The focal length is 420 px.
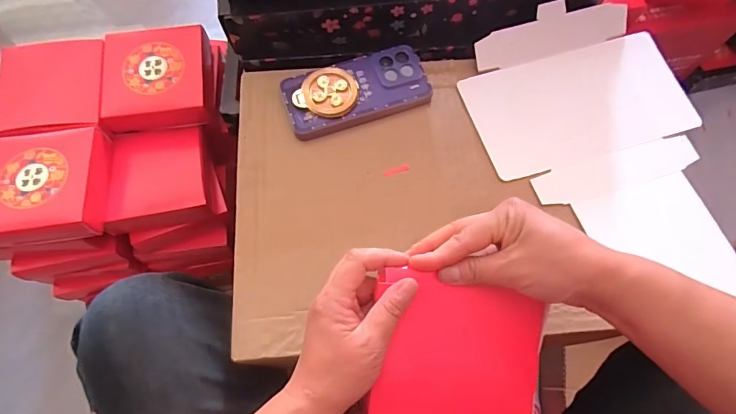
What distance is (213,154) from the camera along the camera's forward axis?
597mm

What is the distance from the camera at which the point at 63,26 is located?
3.533ft

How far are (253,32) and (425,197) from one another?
0.851ft

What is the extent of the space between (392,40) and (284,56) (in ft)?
0.414

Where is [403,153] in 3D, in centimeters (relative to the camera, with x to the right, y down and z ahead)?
(3.7, -5.4, 42.9)

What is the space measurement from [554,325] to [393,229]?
0.168 m

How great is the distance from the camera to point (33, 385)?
28.01 inches

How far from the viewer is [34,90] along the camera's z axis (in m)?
0.597

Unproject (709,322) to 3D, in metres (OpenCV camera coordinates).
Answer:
(0.194, 0.066, 0.235)

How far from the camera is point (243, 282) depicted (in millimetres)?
372

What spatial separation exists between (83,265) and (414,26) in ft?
1.917

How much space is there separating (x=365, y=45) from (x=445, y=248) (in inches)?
11.61

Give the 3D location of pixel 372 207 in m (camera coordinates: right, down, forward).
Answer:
(0.004, 0.001, 0.407)

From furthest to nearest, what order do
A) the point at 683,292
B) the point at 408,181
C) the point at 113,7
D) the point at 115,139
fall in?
the point at 113,7 > the point at 115,139 > the point at 408,181 > the point at 683,292

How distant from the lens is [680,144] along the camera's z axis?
436 millimetres

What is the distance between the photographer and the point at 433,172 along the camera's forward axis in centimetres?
41.8

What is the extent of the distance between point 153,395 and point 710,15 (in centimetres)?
113.9

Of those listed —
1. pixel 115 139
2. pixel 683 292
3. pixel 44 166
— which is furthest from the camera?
pixel 115 139

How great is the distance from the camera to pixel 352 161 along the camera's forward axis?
16.78 inches

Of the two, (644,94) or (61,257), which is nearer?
(644,94)

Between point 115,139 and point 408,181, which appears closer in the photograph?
point 408,181

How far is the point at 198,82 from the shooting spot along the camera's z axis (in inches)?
21.75

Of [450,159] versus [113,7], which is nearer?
[450,159]
